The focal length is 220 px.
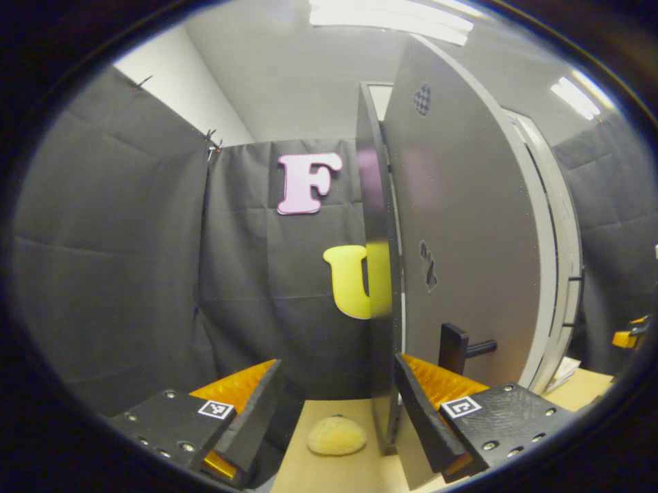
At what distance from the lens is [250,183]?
86.5 centimetres

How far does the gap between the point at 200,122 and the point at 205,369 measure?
5.743ft

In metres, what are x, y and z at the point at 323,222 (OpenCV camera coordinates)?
(-0.023, -0.105, 0.850)

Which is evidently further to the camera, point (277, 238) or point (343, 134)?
point (343, 134)

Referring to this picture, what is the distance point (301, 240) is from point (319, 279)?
181mm

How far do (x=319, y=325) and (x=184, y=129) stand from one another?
3.663 ft

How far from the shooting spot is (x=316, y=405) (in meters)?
0.705

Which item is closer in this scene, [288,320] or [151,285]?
[151,285]

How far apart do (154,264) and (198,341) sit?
351 mm

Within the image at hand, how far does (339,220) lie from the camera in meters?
0.854

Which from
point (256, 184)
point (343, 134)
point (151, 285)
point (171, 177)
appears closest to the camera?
point (151, 285)

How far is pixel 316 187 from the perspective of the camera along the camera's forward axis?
886mm

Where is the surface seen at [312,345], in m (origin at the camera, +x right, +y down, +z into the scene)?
(-0.064, 0.419, 0.739)

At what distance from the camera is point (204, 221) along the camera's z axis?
0.794m

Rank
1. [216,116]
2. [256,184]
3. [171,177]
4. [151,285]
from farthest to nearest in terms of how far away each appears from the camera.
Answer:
[216,116]
[256,184]
[171,177]
[151,285]

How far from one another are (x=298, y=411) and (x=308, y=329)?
0.480 metres

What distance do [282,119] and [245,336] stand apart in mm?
2370

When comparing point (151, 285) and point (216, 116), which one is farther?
point (216, 116)

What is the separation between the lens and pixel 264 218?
32.90 inches

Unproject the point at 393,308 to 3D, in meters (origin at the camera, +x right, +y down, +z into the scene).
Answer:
(0.098, 0.107, 0.312)

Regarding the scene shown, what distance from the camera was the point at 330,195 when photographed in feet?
2.866

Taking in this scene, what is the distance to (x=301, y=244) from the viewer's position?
2.706 ft

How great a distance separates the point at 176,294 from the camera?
1.971ft
